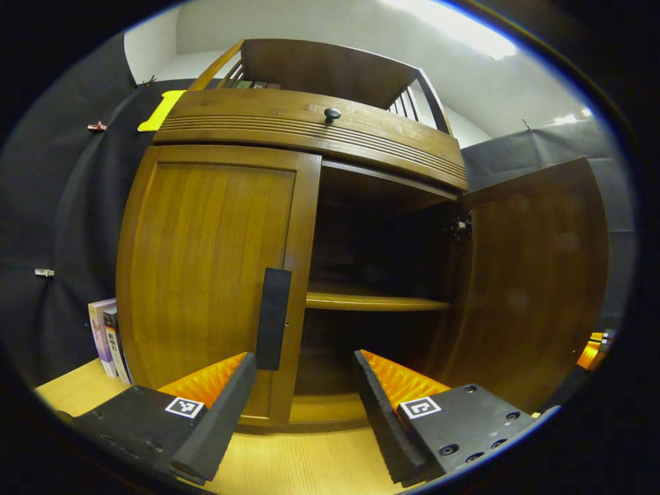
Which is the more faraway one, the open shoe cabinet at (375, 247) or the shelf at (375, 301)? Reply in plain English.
Out of the open shoe cabinet at (375, 247) and the shelf at (375, 301), the one further from the camera is the open shoe cabinet.
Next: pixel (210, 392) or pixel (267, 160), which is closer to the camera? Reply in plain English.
Looking at pixel (210, 392) and pixel (267, 160), what sits nearer the lens is pixel (210, 392).
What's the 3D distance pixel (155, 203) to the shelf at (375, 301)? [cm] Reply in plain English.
The estimated distance from the shelf at (375, 301) to pixel (155, 203) is 38 cm.
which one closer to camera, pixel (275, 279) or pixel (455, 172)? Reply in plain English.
Of pixel (275, 279) and pixel (455, 172), the shallower in depth is pixel (275, 279).
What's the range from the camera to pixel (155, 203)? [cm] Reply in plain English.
Pixel (155, 203) is at a depth of 23 cm.
